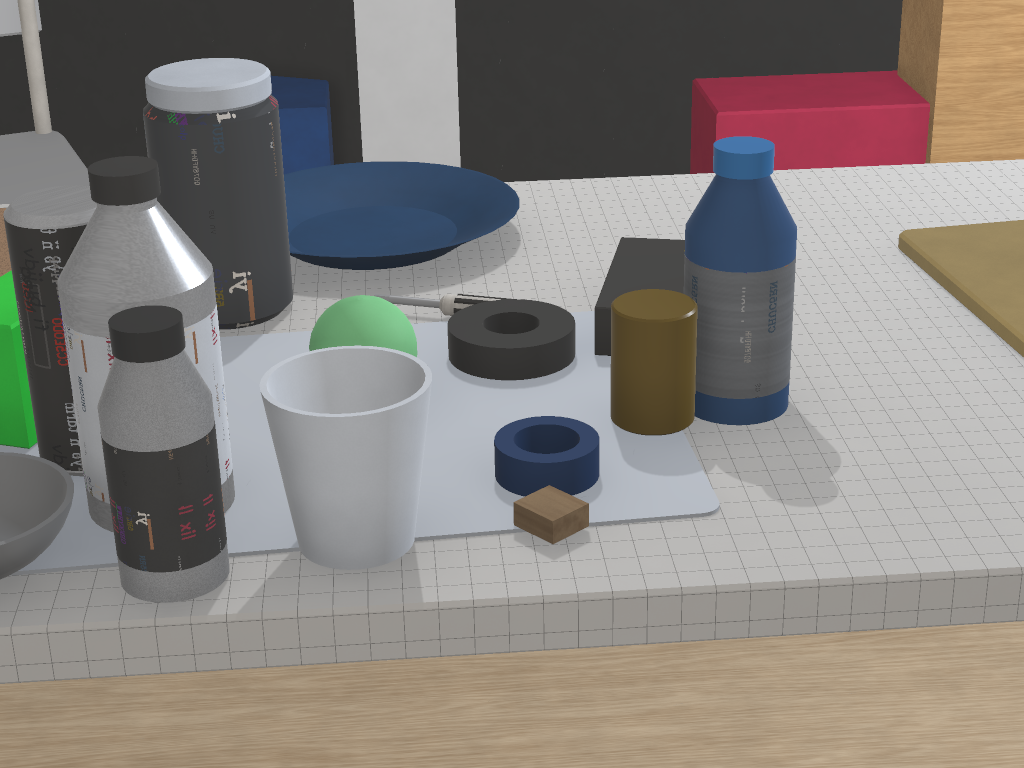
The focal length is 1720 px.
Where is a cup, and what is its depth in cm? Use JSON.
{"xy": [351, 454], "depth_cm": 72.3}
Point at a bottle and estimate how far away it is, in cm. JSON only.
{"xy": [741, 287], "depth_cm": 85.2}
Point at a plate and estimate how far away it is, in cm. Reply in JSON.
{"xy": [390, 212], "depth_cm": 118.9}
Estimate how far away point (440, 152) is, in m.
3.422
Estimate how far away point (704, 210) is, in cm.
85.6
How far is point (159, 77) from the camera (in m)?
0.974
